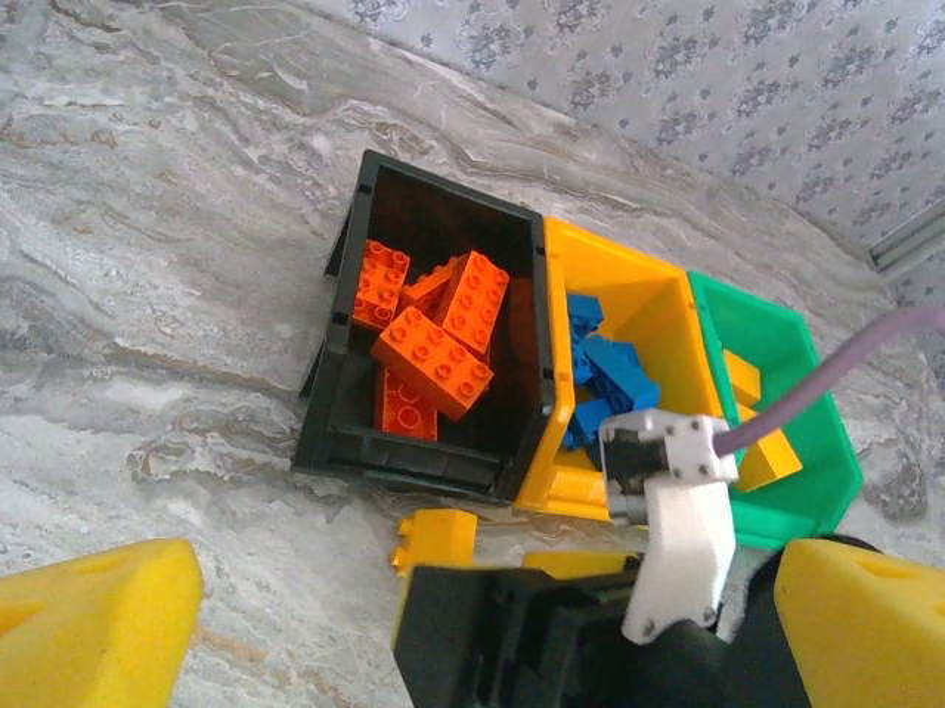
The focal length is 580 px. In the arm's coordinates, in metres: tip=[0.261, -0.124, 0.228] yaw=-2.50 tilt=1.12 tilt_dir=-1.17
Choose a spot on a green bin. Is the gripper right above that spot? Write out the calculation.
Green bin: at (820, 421)
Where the gripper would land: (270, 689)
Error right in the image ≈ 0.339 m
Error up in the image ≈ 0.180 m
Image right, in the arm's axes = (cos(yaw), sin(yaw)) = (cos(-2.50), sin(-2.50)) = (-0.801, -0.598)
Image up, in the arm's axes = (-sin(yaw), cos(yaw)) = (0.598, -0.801)
Move = error right × image right + error up × image up = 0.339 × (-0.801, -0.598) + 0.180 × (0.598, -0.801) = (-0.164, -0.347) m
Goal = tip + move = (0.261, -0.124) + (-0.164, -0.347) = (0.097, -0.471) m
Length of the move = √((-0.164)² + (-0.347)²) = 0.384 m
Lined up (within 0.02 m)? 0.384 ≥ 0.02, so no
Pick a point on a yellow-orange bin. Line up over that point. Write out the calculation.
Yellow-orange bin: at (635, 288)
Where the gripper would land: (270, 689)
Error right in the image ≈ 0.194 m
Error up in the image ≈ 0.260 m
Image right, in the arm's axes = (cos(yaw), sin(yaw)) = (cos(-2.50), sin(-2.50)) = (-0.801, -0.598)
Image up, in the arm's axes = (-sin(yaw), cos(yaw)) = (0.598, -0.801)
Move = error right × image right + error up × image up = 0.194 × (-0.801, -0.598) + 0.260 × (0.598, -0.801) = (0.000, -0.324) m
Goal = tip + move = (0.261, -0.124) + (0.000, -0.324) = (0.261, -0.448) m
Length of the move = √(0.000² + (-0.324)²) = 0.324 m
Lined up to begin with (within 0.02 m)? 0.324 ≥ 0.02, so no
